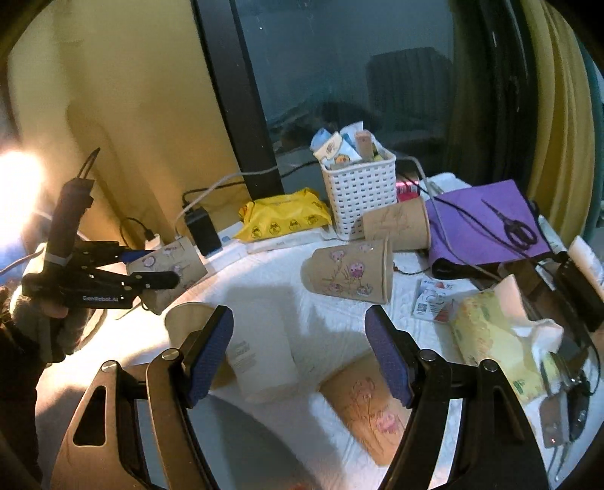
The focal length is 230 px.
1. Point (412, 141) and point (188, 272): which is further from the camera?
point (412, 141)
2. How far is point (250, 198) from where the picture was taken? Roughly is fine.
about 0.39 meters
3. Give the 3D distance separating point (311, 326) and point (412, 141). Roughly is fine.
about 0.64 meters
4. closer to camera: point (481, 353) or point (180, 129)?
point (481, 353)
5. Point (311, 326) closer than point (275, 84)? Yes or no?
yes
